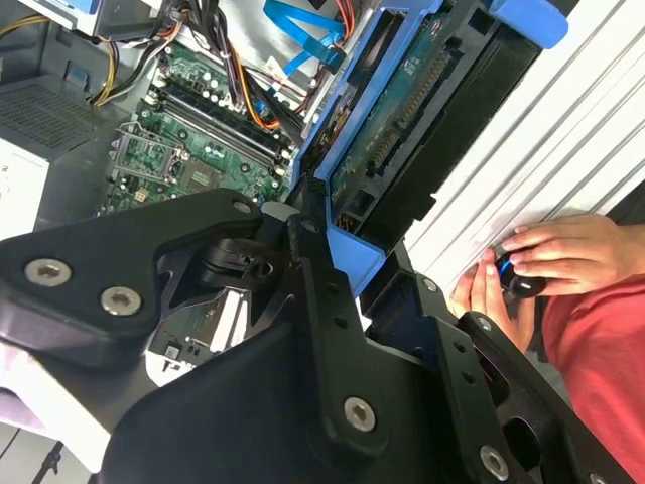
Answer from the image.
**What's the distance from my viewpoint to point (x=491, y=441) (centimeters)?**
About 7.5 cm

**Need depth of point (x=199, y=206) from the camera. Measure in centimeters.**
About 10.5 cm

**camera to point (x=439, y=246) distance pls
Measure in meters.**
About 0.527 m

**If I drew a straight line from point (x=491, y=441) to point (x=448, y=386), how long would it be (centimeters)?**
About 1.3 cm

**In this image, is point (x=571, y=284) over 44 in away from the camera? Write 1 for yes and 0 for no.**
0

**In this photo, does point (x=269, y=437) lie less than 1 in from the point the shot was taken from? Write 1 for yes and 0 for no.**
0

